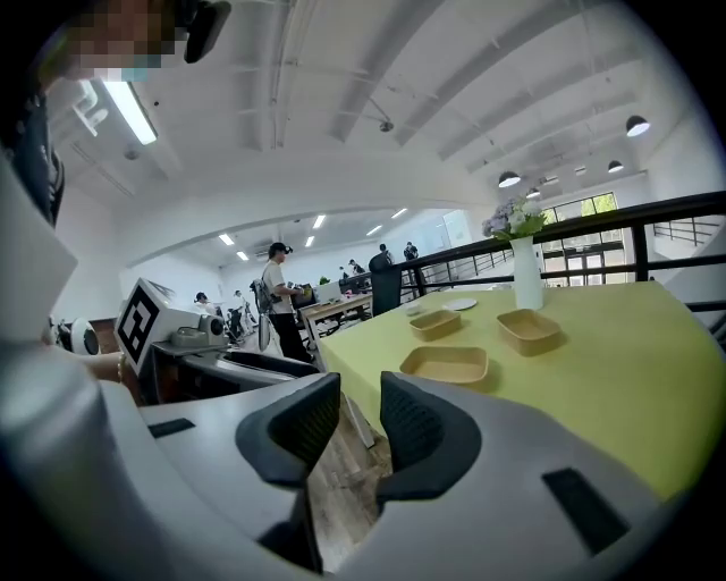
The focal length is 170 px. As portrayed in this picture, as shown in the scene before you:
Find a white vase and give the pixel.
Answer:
(523,272)

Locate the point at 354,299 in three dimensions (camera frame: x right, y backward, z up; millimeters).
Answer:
(-80, -2009, -123)

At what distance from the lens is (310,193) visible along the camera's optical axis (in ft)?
7.989

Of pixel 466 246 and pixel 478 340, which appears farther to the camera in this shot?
pixel 466 246

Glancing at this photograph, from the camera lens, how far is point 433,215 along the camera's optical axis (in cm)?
504.2

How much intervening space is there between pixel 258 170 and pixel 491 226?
3034 millimetres

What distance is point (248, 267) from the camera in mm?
4770

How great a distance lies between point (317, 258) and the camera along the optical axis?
5065 millimetres

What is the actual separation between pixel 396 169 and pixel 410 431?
161.57 inches

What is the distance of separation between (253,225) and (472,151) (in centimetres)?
501.8

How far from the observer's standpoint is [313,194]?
8.075 feet

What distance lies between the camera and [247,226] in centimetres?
213.0

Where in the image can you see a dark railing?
(635, 216)

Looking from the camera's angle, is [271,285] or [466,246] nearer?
[466,246]

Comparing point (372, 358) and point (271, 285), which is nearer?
point (372, 358)

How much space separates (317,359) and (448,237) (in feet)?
16.330

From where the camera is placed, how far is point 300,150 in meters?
2.346

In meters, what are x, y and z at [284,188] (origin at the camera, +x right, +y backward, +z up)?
(-1.173, -2.260, 1.520)

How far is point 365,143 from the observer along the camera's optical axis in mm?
2794
